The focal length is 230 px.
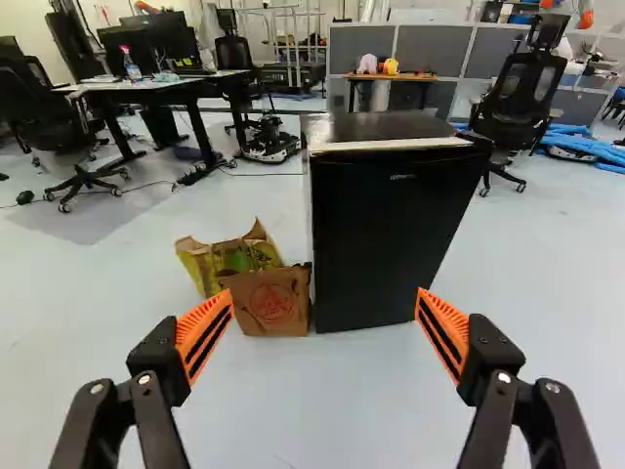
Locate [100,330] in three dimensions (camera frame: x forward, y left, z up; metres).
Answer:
(1.004, 0.977, -0.381)

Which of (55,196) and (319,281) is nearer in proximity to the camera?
(319,281)

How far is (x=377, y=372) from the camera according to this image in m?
0.885

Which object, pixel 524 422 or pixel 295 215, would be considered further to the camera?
pixel 295 215

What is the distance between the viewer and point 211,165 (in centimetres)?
224.9

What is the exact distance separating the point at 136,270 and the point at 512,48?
4.084m

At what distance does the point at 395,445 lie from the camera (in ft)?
2.359

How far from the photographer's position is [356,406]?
0.798 meters

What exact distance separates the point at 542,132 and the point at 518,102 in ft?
1.183

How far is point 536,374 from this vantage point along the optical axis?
0.874 m

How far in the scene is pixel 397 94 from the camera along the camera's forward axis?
114.02 inches

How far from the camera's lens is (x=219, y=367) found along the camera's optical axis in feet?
2.938

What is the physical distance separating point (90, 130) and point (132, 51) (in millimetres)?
725

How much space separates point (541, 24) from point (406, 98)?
1754 mm

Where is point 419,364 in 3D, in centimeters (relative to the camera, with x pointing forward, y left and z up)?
(90.9, -38.1, -47.3)

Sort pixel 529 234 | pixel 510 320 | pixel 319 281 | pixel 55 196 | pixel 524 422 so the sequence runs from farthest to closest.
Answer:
1. pixel 55 196
2. pixel 529 234
3. pixel 510 320
4. pixel 319 281
5. pixel 524 422

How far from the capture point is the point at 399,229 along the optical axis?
68.1cm

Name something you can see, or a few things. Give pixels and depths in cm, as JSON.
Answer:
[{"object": "small black fridge", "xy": [387, 229], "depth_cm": 67.5}, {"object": "low table", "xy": [391, 75], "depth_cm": 247.0}, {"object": "small wheeled machine", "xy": [269, 142], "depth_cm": 245.3}, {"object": "brown paper bag", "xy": [269, 302], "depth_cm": 94.0}]
